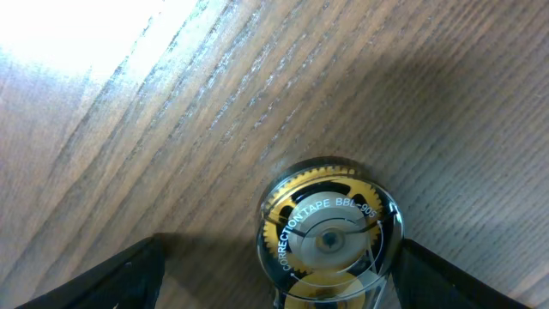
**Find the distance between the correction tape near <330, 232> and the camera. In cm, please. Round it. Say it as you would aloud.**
nine centimetres

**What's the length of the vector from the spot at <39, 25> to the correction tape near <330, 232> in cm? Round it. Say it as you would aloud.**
ten centimetres

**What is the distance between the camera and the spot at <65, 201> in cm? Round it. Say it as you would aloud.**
nine centimetres

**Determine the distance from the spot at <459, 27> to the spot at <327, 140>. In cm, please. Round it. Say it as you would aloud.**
five centimetres

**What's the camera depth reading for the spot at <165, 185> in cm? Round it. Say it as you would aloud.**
nine centimetres

